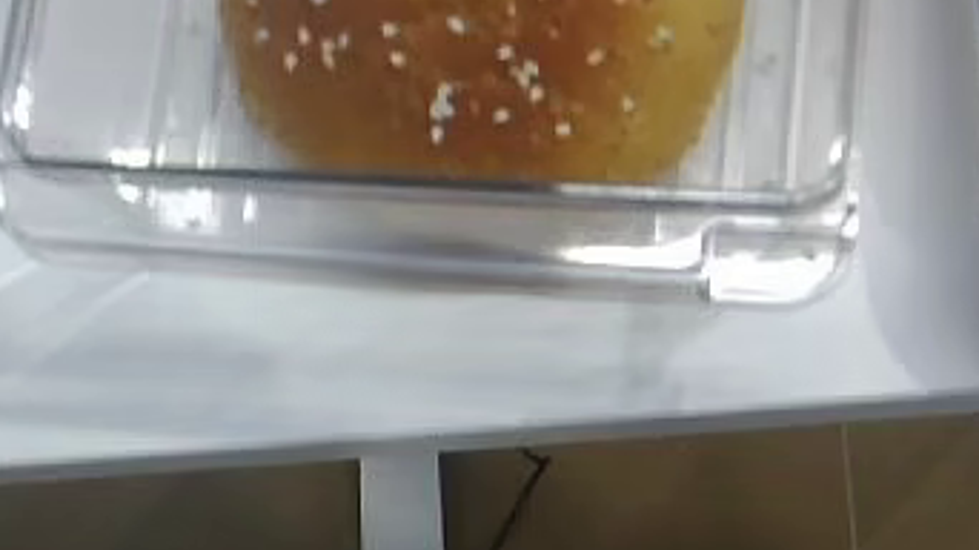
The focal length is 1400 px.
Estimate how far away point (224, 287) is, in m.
0.27
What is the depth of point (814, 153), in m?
0.25
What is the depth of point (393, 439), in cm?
26.0
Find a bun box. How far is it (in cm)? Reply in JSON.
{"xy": [425, 187], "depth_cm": 21.5}
